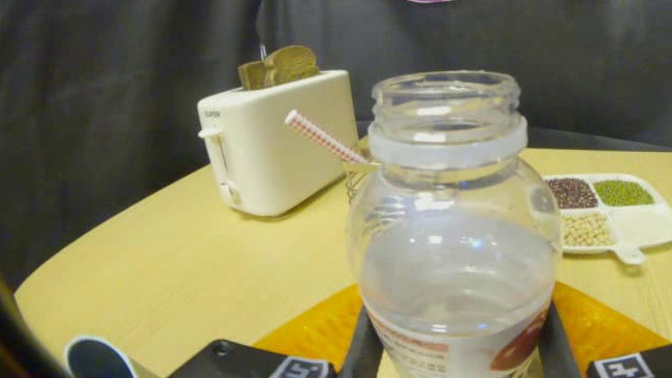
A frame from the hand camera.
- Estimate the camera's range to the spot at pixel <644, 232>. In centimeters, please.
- 20.8 cm
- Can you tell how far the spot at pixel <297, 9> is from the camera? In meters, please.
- 0.833 m
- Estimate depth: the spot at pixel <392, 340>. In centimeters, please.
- 10.1 cm
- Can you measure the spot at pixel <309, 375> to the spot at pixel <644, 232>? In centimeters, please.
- 30.8 cm
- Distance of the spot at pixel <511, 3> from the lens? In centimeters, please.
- 48.4 cm
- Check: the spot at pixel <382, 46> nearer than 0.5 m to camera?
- No
